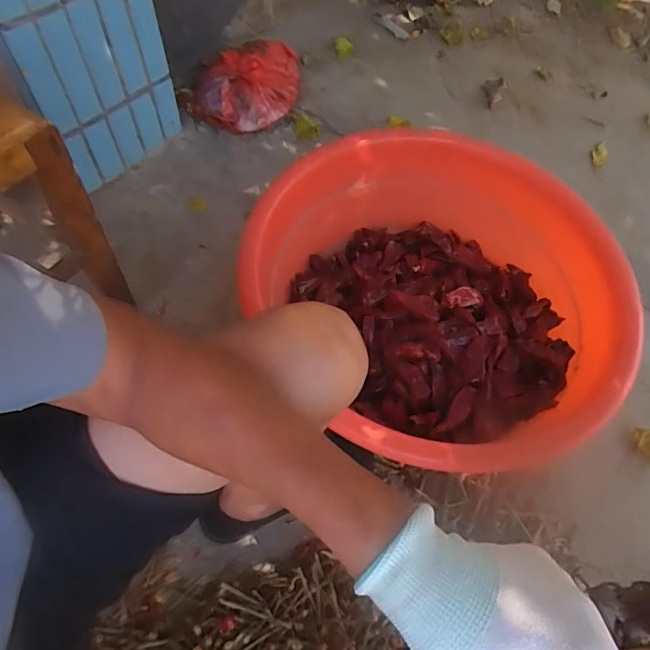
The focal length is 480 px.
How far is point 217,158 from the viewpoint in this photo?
3.452 ft

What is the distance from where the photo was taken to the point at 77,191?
0.61 meters

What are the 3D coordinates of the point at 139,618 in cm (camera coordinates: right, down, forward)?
(-24.3, 38.1, 65.7)

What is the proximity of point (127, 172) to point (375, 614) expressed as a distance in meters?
0.92

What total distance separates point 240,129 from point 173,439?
91.7 centimetres

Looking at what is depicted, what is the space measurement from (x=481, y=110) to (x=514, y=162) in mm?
426

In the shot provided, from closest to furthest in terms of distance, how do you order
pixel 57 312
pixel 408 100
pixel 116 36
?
pixel 57 312
pixel 116 36
pixel 408 100

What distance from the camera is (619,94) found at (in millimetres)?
1185

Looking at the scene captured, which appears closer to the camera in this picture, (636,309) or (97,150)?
(636,309)

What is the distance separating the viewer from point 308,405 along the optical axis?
346mm

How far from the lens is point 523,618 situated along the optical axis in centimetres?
22.2

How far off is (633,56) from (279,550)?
1.46 metres

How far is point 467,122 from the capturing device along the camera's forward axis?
113.3 centimetres

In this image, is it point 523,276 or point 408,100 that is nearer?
point 523,276

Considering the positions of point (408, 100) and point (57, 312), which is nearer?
point (57, 312)

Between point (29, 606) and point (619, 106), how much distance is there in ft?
4.69

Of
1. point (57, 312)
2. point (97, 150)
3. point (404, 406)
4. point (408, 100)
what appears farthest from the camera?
point (408, 100)

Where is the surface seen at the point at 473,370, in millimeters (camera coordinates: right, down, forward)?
(215, 64, 707)

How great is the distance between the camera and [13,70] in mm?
774

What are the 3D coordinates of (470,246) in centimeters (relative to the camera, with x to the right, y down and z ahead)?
(28.5, -15.6, 93.8)

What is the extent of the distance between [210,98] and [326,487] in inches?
39.43

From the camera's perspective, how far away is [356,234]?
0.93 m

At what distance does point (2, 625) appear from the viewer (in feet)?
1.09
